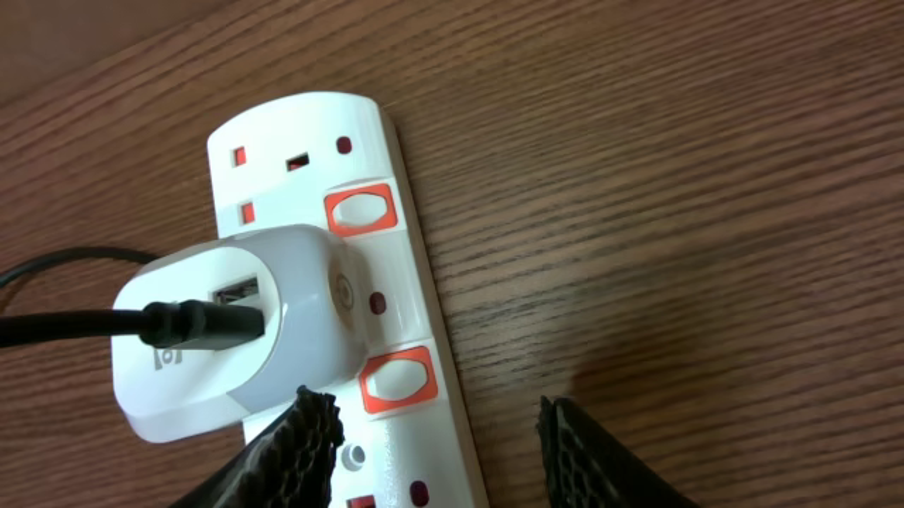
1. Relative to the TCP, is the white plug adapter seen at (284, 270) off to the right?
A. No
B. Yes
A.
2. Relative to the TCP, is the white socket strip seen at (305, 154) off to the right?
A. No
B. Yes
A.
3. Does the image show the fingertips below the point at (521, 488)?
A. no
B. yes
A.
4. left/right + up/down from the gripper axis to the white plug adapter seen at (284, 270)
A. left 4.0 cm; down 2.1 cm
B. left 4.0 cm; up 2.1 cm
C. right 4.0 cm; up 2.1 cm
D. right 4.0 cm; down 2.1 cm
B.
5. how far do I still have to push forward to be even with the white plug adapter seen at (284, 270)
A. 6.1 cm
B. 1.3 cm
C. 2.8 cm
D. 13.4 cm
C.
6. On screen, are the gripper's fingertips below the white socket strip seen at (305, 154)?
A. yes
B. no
A.
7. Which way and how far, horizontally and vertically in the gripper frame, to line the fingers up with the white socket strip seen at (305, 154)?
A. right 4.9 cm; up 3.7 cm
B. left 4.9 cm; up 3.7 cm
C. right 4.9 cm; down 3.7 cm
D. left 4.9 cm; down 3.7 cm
B.
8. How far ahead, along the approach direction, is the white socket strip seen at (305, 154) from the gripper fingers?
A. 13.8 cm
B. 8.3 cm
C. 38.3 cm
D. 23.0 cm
B.
